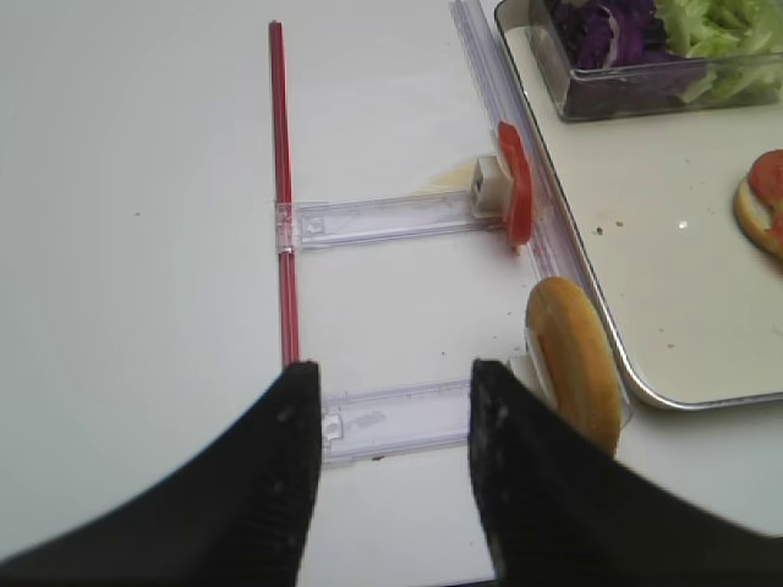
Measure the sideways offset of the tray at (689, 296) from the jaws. Right by 186 mm.
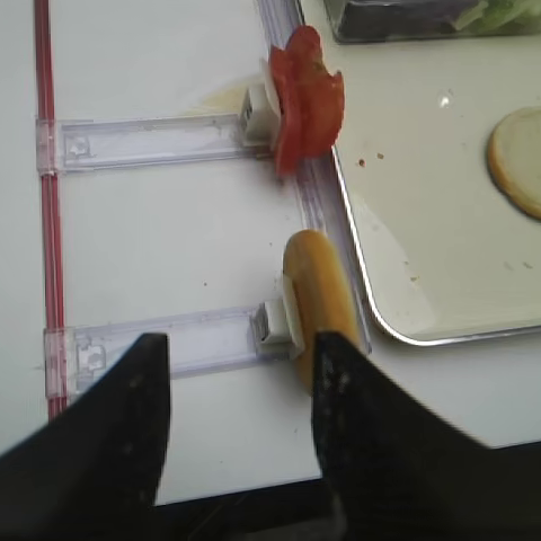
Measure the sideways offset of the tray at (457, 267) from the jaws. Right by 144 mm.
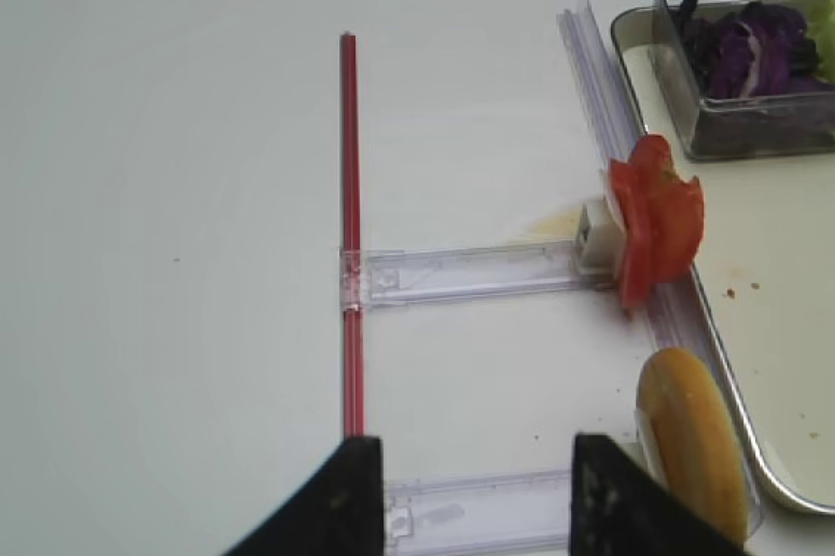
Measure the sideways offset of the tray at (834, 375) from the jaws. Right by 186 mm.
